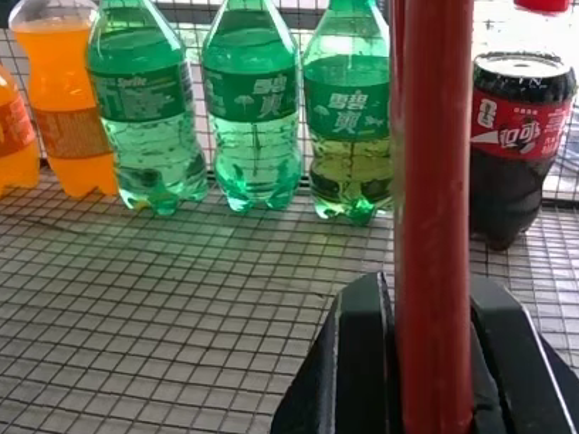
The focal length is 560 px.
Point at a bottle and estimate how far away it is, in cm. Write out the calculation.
Location: (138, 67)
Endpoints: (96, 93), (188, 70)
Size in the image = sqrt((188 - 96)^2 + (93 - 70)^2) = 95 px
True size: about 5.9 cm
Depth = focal length * true size / size in the image = 560 * 5.9 / 95 = 34.8 cm
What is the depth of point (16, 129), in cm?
40.0
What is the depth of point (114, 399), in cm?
25.7
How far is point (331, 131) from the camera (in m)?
0.35
